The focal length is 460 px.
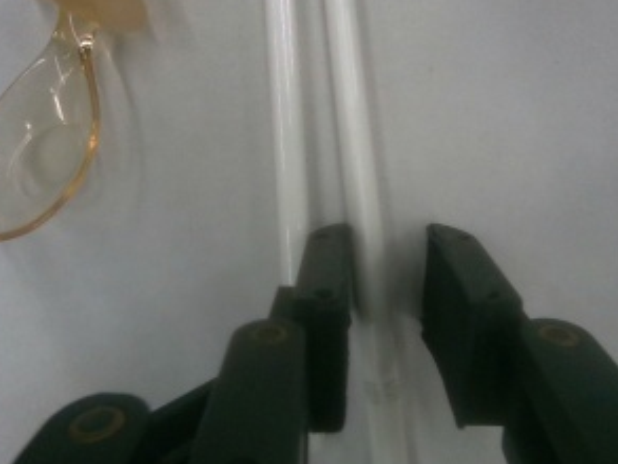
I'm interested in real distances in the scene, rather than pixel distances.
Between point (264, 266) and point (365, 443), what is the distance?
0.153 feet

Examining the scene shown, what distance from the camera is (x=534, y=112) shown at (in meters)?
0.101

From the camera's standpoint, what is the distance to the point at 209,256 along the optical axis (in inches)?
4.44

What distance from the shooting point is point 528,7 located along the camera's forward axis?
0.098 metres

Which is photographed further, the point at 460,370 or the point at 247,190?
the point at 247,190

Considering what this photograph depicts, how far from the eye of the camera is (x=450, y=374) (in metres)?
0.075

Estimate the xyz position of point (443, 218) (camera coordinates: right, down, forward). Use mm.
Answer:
(32, -3, 107)

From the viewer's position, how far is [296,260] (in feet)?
0.338

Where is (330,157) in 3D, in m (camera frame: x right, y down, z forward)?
(0.005, -0.015, 0.094)

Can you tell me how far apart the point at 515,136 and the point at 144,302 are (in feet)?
0.320

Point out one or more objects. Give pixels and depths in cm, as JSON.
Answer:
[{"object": "amber spoon", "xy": [22, 157], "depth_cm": 11.3}]

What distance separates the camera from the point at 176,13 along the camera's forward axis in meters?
0.105

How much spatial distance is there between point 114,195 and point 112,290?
0.023 meters

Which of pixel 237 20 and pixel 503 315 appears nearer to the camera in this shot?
pixel 503 315

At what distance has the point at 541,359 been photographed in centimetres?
5.8

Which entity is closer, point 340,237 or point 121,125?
point 340,237

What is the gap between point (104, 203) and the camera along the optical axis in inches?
4.45
